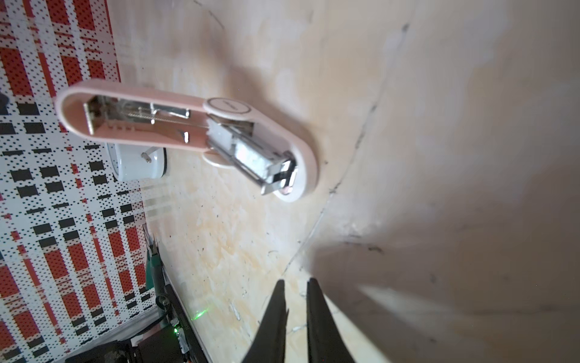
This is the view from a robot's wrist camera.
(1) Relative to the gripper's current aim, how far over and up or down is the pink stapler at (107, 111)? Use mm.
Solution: left: 80 mm and up: 72 mm
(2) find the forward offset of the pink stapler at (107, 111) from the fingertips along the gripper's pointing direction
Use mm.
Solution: 30 mm
